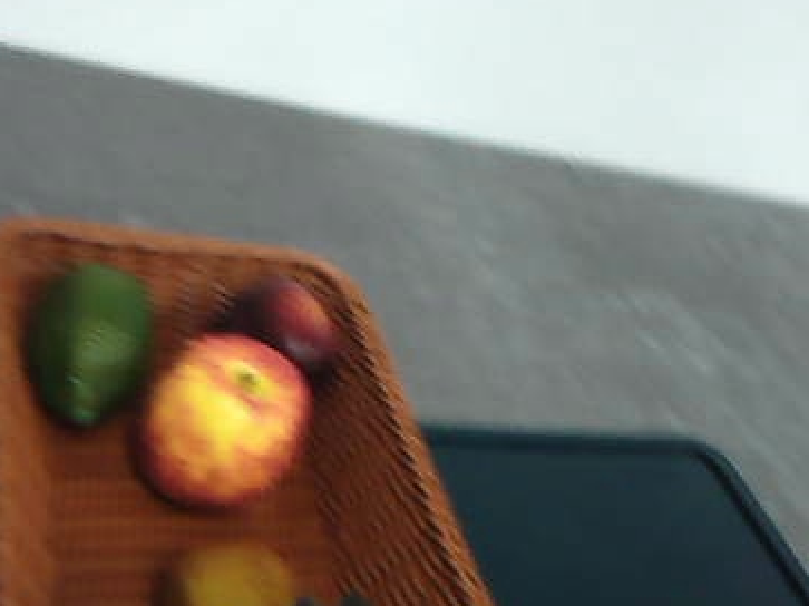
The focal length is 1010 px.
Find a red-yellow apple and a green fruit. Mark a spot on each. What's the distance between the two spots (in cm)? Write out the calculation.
Red-yellow apple: pixel (228, 411), depth ~ 41.0 cm
Green fruit: pixel (88, 339), depth ~ 43.5 cm
Gap across the image ~ 7.0 cm
Depth gap = 43.5 - 41.0 = 2.5 cm
Distance = sqrt(gap across the image**2 + depth gap**2) = sqrt(7.0**2 + 2.5**2) = 7.4 cm
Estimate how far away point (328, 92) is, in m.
0.806
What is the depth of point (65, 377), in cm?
43.1
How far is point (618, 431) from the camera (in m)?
0.634
